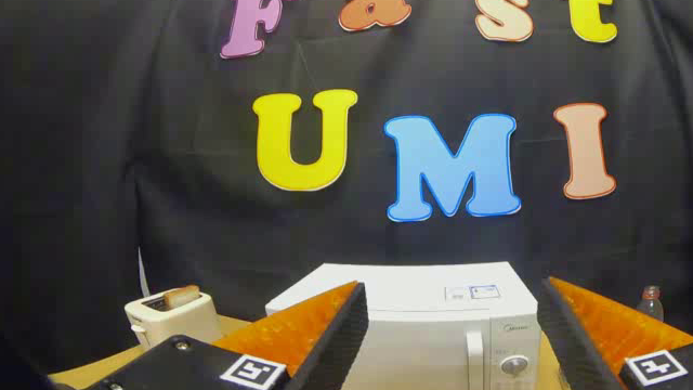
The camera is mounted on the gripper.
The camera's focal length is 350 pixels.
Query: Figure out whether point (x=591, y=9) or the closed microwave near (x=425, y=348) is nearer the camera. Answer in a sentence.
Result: The closed microwave near (x=425, y=348) is in front.
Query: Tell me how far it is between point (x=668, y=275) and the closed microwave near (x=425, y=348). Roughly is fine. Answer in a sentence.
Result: It's about 0.73 meters.
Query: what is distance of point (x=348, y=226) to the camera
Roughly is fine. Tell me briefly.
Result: Roughly 0.94 meters from the viewpoint.
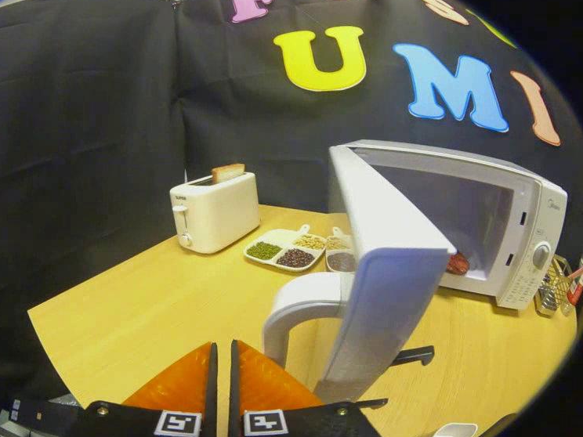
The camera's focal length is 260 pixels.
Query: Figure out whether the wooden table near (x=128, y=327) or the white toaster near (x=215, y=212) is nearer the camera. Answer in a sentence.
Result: The wooden table is in front.
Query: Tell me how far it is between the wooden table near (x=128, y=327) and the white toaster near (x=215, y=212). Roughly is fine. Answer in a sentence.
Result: It's about 0.30 meters.
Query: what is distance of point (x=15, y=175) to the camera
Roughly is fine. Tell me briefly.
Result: Roughly 0.39 meters from the viewpoint.
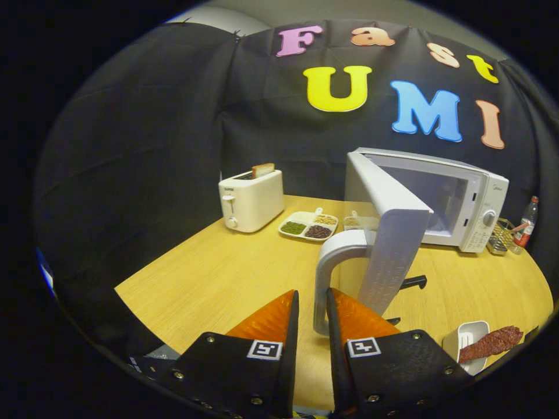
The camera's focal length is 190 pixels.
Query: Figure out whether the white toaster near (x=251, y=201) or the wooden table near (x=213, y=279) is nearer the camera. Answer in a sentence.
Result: The wooden table is in front.
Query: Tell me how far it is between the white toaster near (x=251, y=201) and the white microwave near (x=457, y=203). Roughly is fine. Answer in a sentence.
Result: It's about 0.53 meters.
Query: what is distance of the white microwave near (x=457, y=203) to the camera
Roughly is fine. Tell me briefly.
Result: Roughly 0.31 meters from the viewpoint.
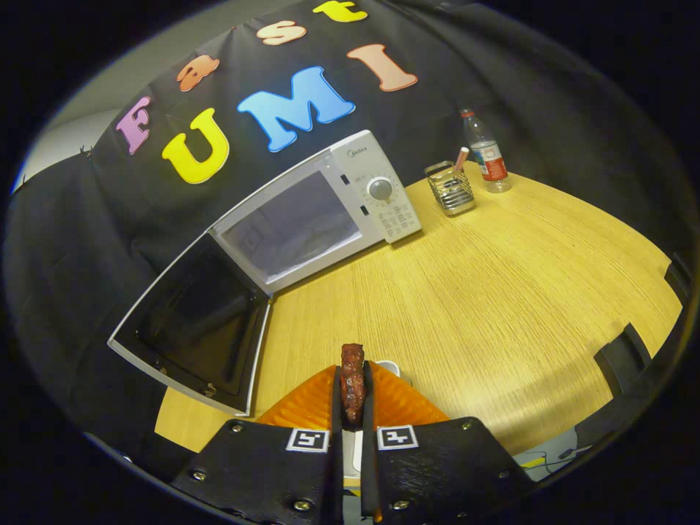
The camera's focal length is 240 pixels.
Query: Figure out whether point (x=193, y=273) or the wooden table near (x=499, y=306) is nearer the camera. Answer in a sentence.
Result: The wooden table near (x=499, y=306) is in front.
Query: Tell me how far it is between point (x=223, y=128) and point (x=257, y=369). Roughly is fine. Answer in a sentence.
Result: It's about 0.90 meters.
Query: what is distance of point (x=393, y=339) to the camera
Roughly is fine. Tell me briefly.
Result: Roughly 0.29 meters from the viewpoint.
